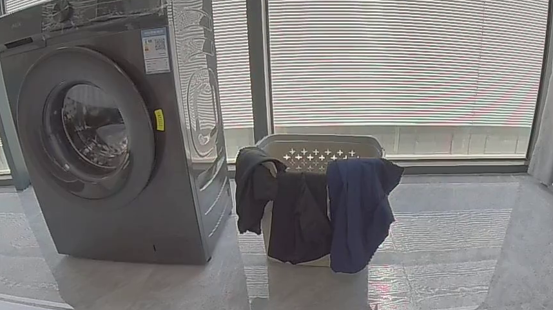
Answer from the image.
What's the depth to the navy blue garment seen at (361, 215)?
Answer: The depth is 85.3 cm.
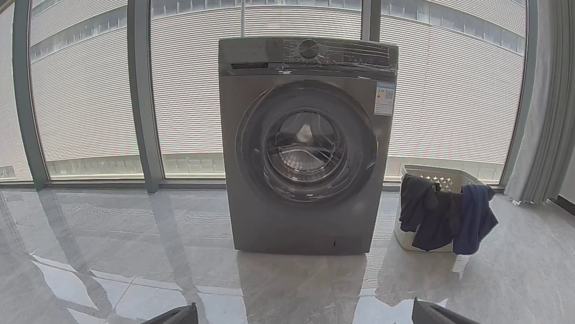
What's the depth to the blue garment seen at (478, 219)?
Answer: The depth is 82.1 cm.
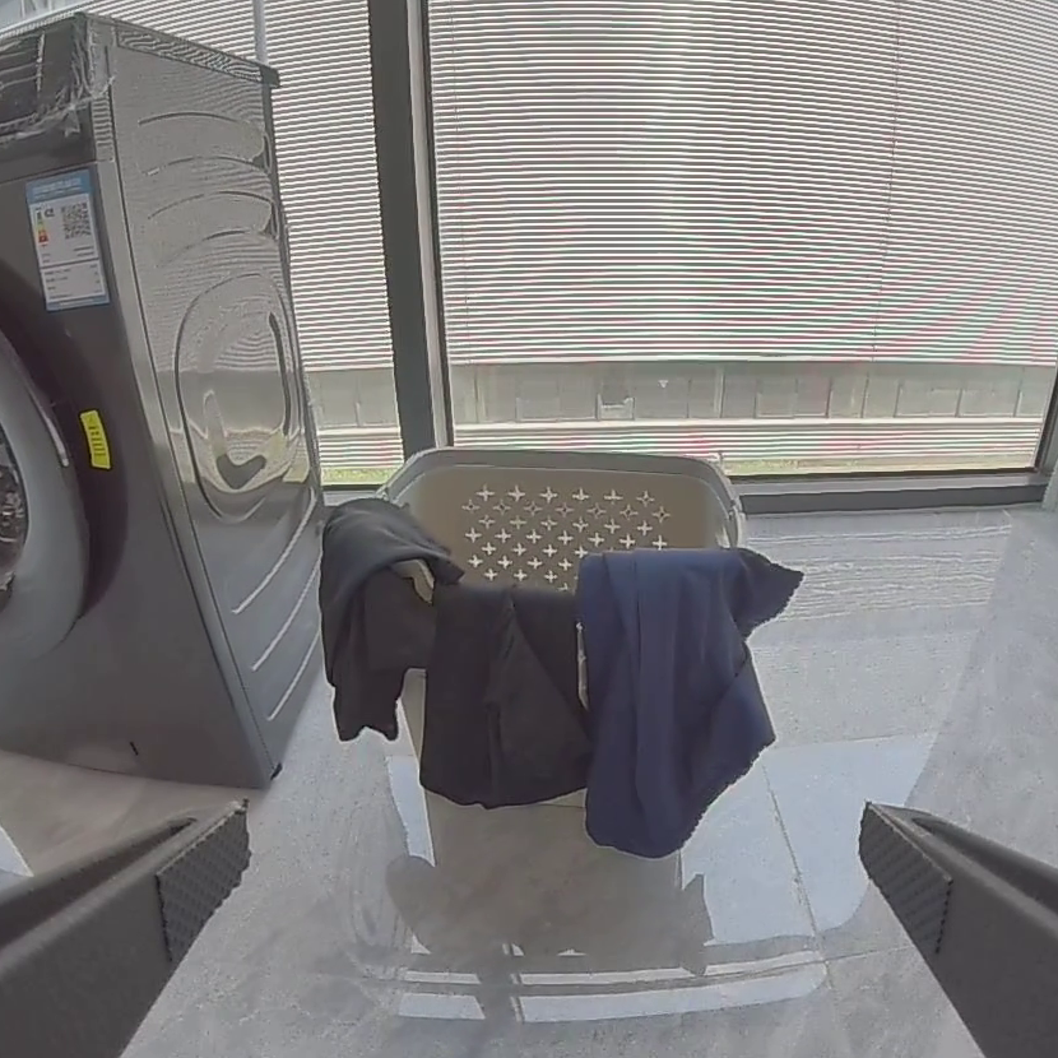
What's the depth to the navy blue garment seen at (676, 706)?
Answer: The depth is 55.8 cm.
